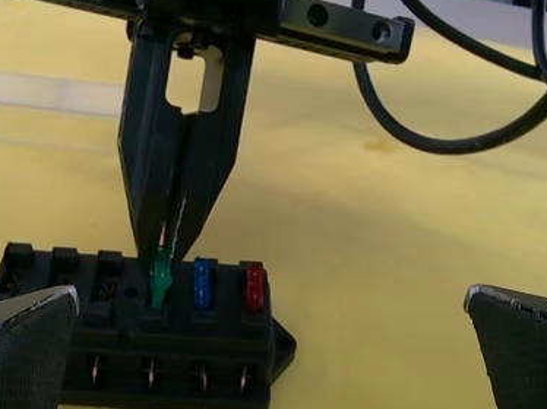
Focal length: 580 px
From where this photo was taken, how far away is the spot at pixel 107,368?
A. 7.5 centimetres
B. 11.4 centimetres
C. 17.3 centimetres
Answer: C
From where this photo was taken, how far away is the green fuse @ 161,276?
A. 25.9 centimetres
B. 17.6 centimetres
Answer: B
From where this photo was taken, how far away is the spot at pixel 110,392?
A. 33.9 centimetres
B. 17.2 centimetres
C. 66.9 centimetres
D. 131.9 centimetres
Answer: B
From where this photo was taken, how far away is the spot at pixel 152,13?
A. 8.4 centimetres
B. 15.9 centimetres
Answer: B
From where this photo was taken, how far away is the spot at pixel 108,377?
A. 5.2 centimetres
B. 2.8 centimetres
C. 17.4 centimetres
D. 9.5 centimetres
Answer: C
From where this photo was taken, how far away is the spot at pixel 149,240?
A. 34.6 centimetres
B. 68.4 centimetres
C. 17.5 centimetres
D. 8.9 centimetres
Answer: C
